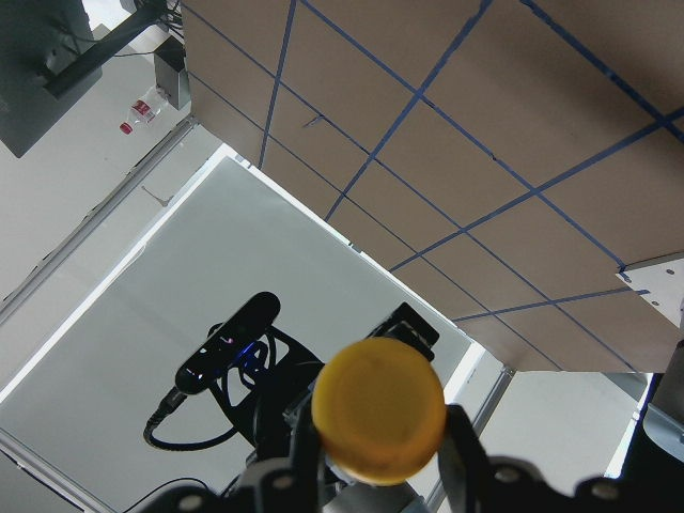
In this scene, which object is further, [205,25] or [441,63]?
[205,25]

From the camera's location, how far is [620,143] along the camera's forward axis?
2.019 ft

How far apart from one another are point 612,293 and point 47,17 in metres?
1.223

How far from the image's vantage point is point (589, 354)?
113.6cm

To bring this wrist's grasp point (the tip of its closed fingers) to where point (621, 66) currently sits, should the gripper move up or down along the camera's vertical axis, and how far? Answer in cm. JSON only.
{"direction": "up", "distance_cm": 26.2}

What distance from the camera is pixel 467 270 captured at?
115.8cm

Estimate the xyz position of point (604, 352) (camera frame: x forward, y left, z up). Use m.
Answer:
(1.081, -0.566, -0.208)

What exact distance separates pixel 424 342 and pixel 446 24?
506 mm

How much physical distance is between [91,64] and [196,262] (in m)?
1.463

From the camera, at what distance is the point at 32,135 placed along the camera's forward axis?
1215 millimetres

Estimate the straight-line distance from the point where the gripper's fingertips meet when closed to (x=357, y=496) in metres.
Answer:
0.283

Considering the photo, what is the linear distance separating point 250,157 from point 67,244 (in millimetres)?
517

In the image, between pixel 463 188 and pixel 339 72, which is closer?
pixel 339 72

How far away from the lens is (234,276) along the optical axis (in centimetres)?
250.2

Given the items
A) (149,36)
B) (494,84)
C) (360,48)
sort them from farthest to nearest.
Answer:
(149,36), (360,48), (494,84)

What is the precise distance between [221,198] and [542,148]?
2.074 meters

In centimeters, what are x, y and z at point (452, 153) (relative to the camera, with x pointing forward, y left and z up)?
(83.3, -18.1, 17.3)

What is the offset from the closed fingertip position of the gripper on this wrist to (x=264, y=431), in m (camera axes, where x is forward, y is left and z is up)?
(0.147, 0.061, -0.050)

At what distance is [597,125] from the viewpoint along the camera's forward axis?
0.614 meters

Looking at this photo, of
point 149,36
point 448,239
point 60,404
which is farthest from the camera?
point 60,404

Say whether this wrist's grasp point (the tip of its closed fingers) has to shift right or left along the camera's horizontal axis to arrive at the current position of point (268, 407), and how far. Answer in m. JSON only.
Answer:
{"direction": "left", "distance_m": 0.059}

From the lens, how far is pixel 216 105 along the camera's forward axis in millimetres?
1238

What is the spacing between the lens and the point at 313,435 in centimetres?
13.7

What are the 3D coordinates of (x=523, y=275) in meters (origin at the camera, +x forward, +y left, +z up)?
(1.025, -0.368, -0.038)

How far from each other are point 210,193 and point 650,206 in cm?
219.4

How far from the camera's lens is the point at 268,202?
2599mm
